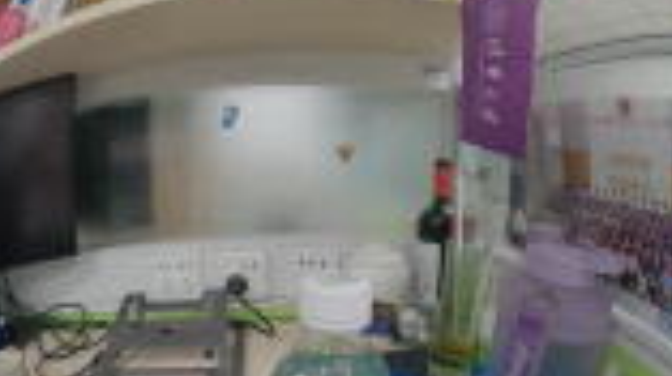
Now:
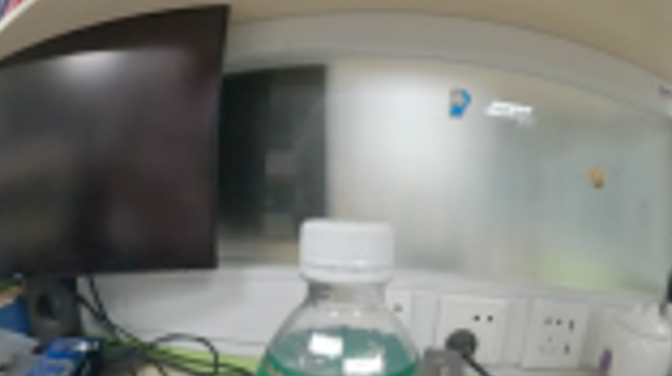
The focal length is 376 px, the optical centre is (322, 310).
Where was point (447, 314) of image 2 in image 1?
[222, 265]
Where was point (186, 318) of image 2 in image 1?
[63, 291]
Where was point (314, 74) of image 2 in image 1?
[132, 111]
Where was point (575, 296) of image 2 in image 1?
[323, 243]
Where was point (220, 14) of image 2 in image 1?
[69, 79]
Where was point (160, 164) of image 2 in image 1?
[38, 190]
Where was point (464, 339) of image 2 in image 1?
[237, 281]
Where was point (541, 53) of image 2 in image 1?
[296, 65]
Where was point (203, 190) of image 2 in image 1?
[64, 204]
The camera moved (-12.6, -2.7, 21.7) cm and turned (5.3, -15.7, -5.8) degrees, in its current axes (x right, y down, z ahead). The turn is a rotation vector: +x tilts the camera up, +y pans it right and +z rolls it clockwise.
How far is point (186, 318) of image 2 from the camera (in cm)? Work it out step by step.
Same point in image 1: (63, 291)
Lens distortion: too large to triangulate
Estimated depth ≈ 47.6 cm
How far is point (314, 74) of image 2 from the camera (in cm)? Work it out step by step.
Same point in image 1: (132, 111)
Lens distortion: too large to triangulate
Estimated depth ≈ 38.2 cm
